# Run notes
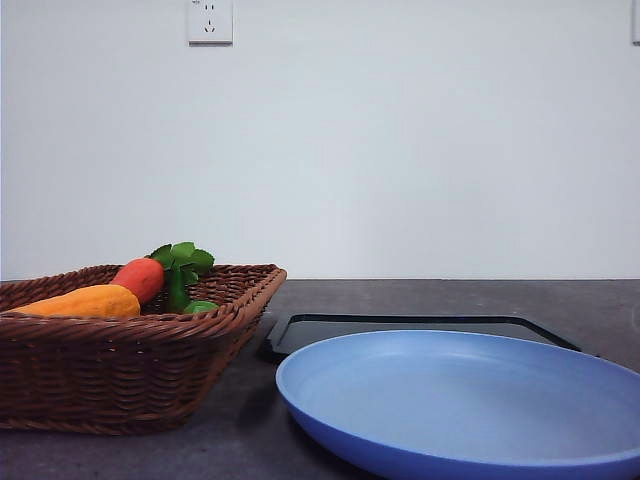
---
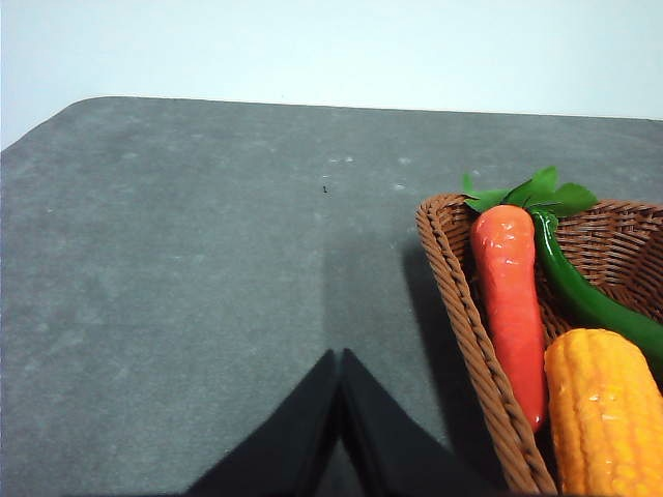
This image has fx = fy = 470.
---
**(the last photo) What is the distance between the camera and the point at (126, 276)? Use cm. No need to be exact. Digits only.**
34

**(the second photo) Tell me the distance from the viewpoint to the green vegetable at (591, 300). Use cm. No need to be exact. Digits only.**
29

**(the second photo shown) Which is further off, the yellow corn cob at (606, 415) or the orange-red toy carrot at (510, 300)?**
orange-red toy carrot

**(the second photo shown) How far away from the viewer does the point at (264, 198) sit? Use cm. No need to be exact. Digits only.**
46

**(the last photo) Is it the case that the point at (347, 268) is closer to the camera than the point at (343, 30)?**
yes

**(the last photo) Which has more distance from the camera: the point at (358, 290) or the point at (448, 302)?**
point at (358, 290)

